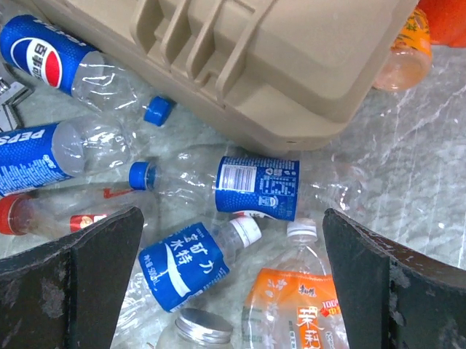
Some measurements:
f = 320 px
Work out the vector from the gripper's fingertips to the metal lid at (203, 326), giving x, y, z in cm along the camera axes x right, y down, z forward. (-3.0, 11.4, 12.3)
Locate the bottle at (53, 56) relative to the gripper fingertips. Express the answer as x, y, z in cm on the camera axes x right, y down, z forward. (-18.2, -13.6, 15.7)
